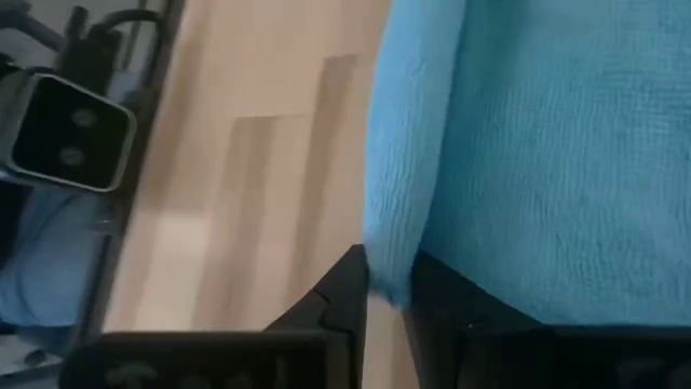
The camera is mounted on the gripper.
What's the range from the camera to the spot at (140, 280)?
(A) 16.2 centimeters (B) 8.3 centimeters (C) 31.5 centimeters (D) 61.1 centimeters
A
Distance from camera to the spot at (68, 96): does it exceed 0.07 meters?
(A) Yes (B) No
A
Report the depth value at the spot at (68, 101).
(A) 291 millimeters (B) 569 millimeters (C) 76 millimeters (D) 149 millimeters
D
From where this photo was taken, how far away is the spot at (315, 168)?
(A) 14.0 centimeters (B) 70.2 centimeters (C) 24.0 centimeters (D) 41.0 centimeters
A
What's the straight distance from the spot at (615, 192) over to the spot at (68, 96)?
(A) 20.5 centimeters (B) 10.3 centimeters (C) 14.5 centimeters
A
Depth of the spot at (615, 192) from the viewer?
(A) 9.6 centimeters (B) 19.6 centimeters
A
